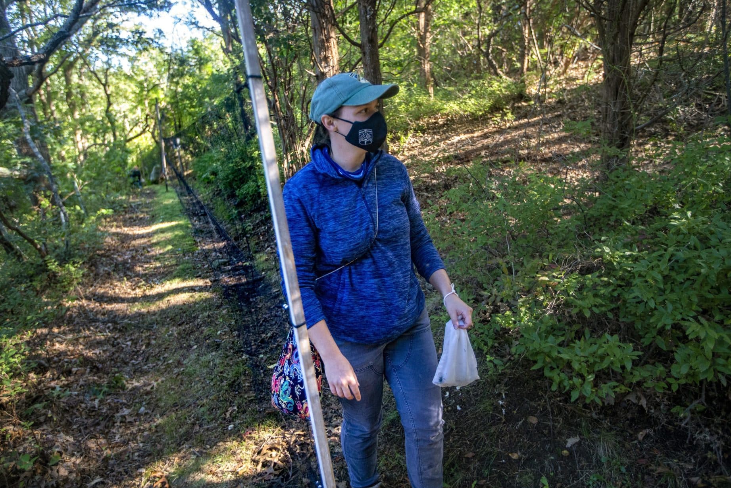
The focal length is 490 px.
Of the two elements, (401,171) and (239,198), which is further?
(239,198)

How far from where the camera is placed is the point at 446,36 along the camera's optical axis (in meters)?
12.3

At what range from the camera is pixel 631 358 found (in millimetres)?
2583

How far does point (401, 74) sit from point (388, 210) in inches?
384

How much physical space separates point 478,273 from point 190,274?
20.6 feet

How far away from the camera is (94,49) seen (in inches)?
454

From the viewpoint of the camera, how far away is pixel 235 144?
7374 millimetres

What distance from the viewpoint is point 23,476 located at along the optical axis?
3.74 m

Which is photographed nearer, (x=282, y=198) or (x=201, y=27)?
(x=282, y=198)

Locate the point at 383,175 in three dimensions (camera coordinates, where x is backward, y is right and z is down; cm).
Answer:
(-211, 8, -29)

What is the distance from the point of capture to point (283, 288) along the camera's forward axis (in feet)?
6.66

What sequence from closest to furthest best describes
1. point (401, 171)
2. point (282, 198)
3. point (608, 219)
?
point (282, 198) → point (401, 171) → point (608, 219)

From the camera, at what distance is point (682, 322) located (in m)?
2.25

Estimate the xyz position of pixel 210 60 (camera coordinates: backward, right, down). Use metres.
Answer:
(-15.06, -4.76, -5.64)

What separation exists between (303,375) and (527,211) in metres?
2.16

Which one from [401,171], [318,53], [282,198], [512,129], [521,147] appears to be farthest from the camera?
[512,129]

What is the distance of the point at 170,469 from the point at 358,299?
8.81ft

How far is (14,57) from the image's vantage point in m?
6.95

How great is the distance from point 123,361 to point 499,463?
479 centimetres

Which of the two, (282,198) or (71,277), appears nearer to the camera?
(282,198)

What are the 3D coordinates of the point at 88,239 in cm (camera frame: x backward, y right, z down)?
(-1044, -590, -10)

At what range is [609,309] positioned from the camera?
285 centimetres

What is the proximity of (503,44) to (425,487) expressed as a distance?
11302mm
